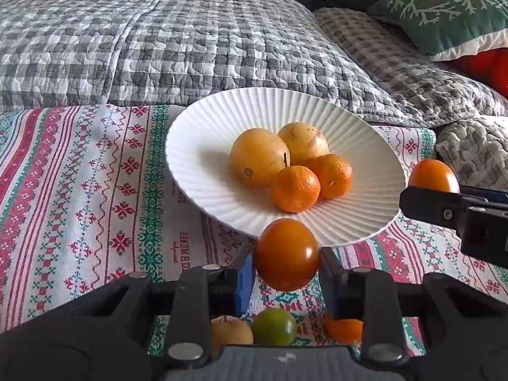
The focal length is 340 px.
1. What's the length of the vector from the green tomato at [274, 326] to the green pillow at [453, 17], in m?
approx. 0.525m
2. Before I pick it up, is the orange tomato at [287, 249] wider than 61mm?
no
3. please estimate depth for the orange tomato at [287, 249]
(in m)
approx. 0.140m
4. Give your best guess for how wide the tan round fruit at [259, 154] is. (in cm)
approx. 4.7cm
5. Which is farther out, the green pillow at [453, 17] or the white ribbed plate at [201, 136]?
the green pillow
